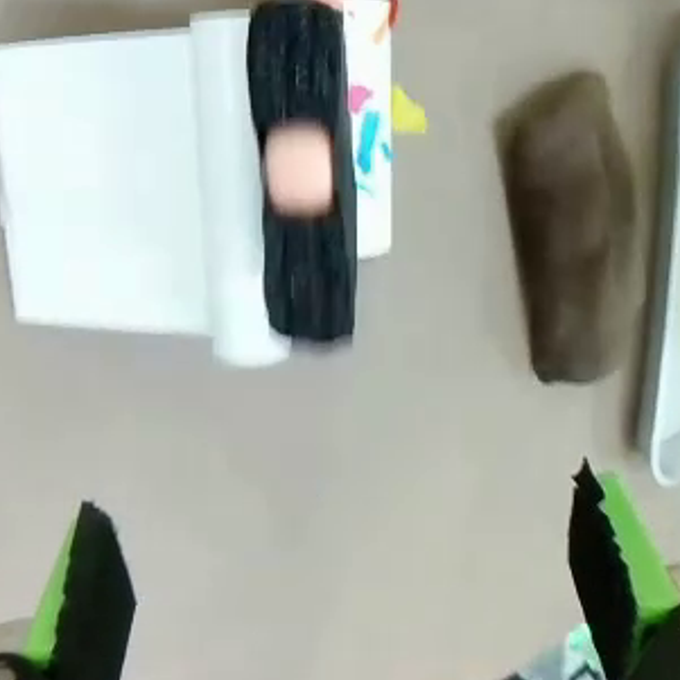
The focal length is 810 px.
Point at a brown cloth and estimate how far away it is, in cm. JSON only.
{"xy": [565, 159], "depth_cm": 43.8}
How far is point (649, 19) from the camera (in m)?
0.500
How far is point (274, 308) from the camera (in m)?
0.189
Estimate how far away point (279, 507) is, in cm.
40.1
